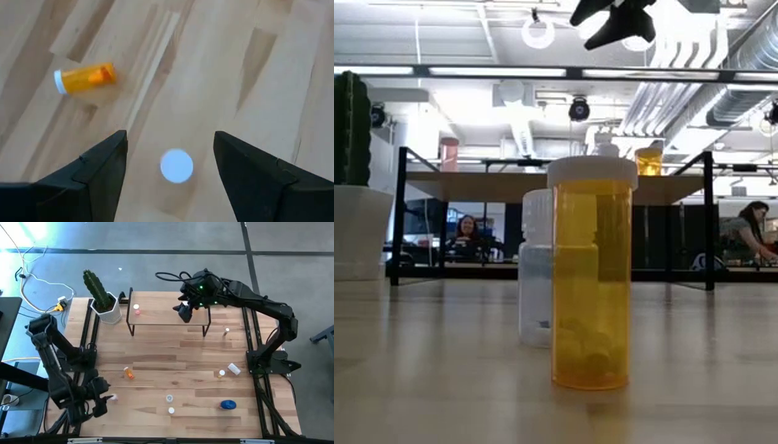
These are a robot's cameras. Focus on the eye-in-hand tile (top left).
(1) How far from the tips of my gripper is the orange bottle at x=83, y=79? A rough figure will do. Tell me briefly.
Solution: About 6 inches.
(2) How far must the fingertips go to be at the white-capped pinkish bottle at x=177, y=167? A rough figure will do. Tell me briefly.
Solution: 3 inches, roughly.
